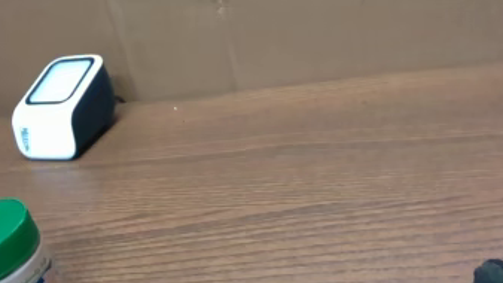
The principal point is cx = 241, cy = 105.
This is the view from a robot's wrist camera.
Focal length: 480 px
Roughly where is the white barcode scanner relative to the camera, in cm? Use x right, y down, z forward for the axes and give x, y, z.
(-20.6, 1.3, 55.2)
